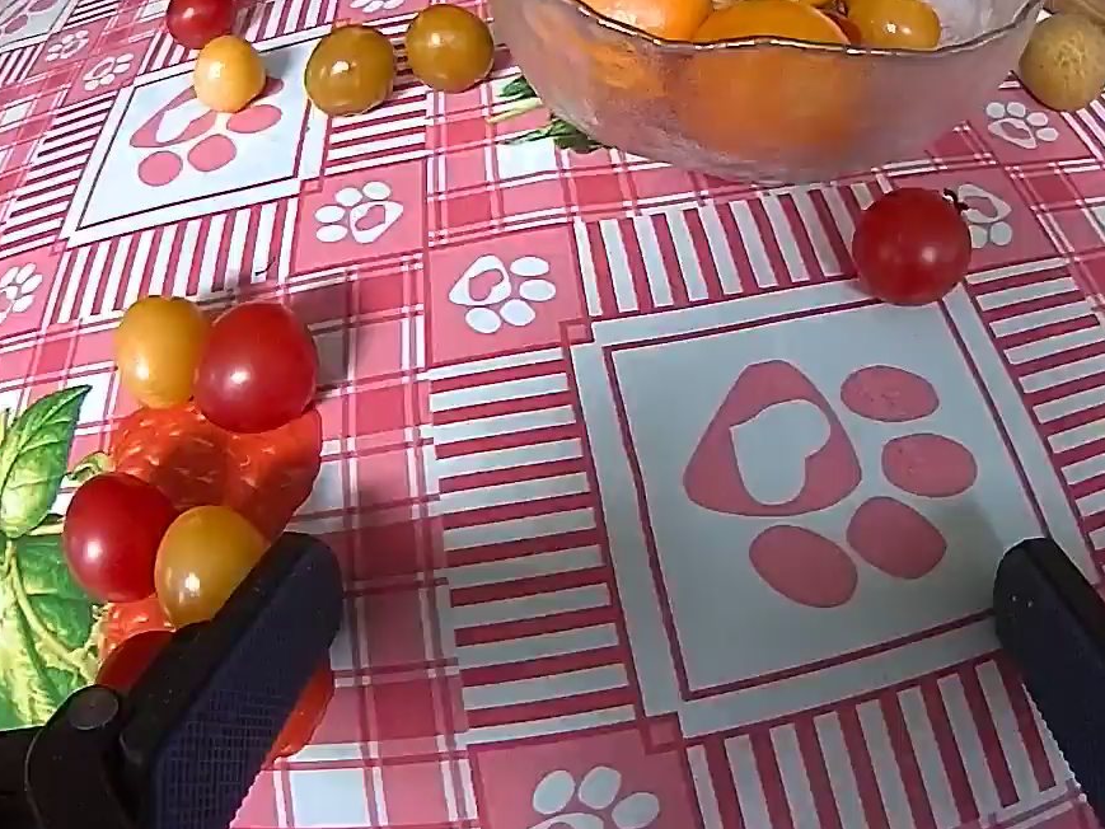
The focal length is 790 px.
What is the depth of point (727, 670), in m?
0.105
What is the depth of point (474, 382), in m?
0.133
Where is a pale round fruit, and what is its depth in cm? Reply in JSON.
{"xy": [1066, 62], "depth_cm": 16.7}
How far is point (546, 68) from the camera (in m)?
0.135
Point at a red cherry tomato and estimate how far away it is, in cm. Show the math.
Pixel: (909, 247)
Edge pixels: (912, 187), (912, 304)
Size in the image = 304 − 187 = 117 px
True size ≈ 2.1 cm
Depth = focal length × true size / size in the image = 790 × 2.1 / 117 = 14.2 cm
